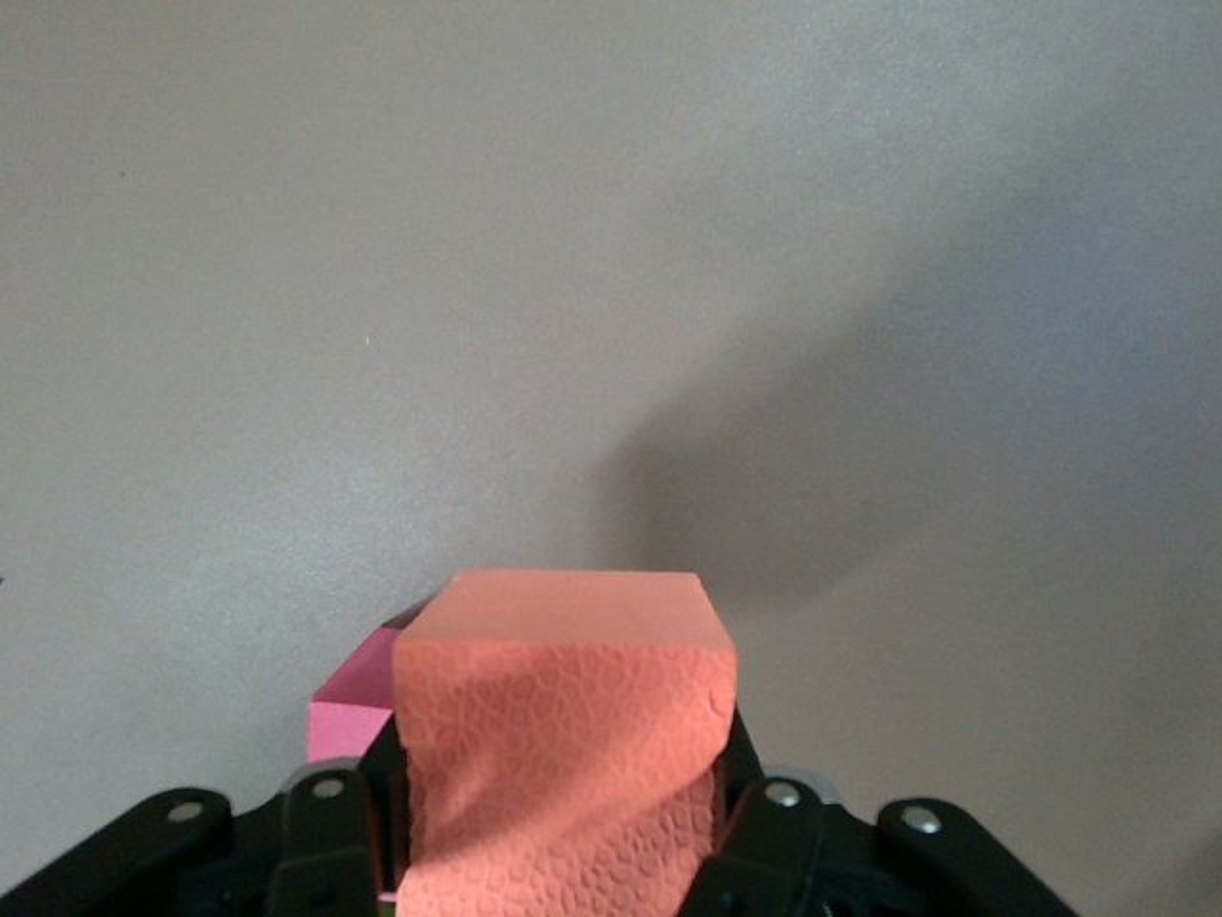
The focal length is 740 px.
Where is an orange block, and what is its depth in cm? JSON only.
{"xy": [566, 698], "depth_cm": 12.5}
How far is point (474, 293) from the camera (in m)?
0.249
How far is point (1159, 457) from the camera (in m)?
0.250
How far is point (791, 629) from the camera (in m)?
0.263
